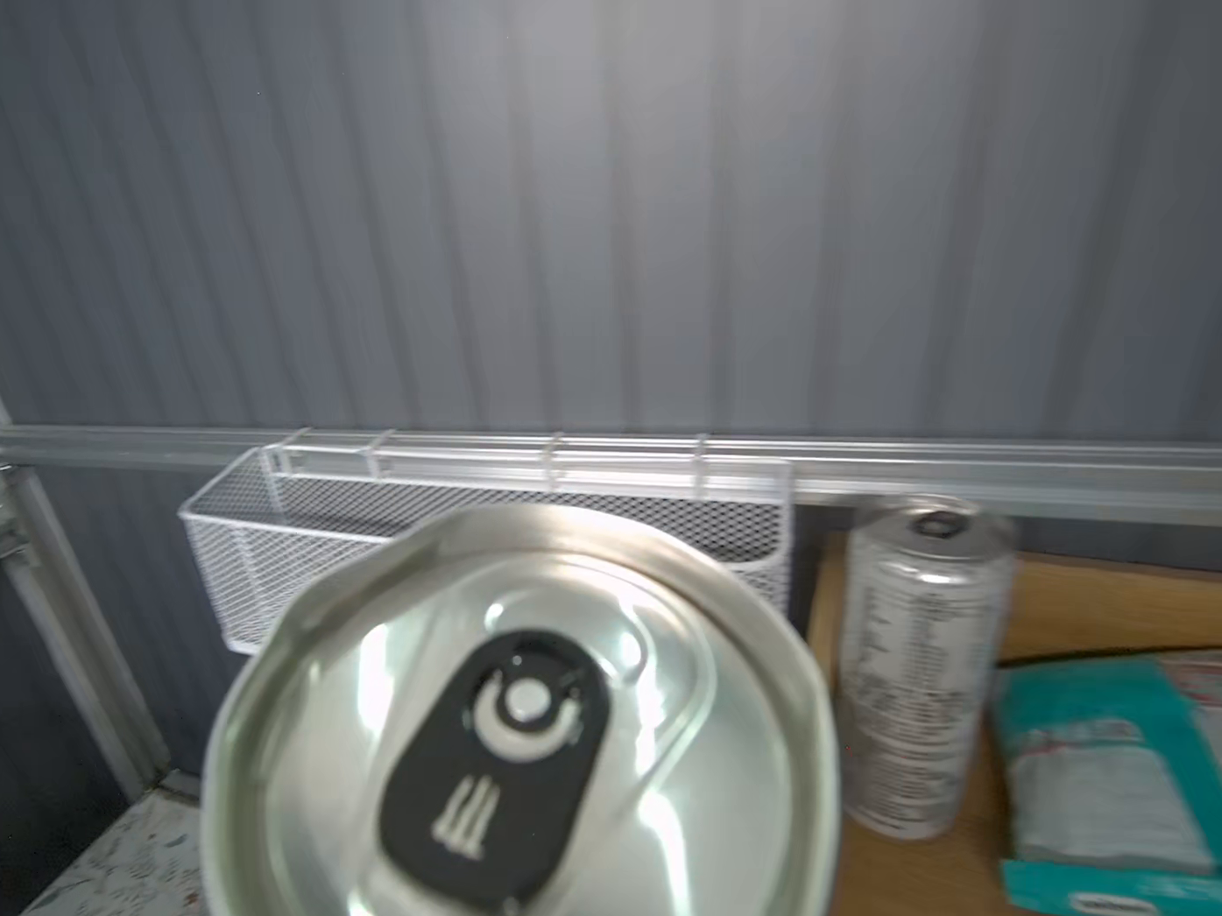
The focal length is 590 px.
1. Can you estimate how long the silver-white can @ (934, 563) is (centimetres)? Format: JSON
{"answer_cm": 15.0}
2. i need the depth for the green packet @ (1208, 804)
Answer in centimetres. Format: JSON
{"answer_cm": 23.5}
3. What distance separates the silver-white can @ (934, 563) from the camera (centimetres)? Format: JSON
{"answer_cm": 22.5}
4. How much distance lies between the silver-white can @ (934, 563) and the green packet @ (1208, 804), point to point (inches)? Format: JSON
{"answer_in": 5.8}
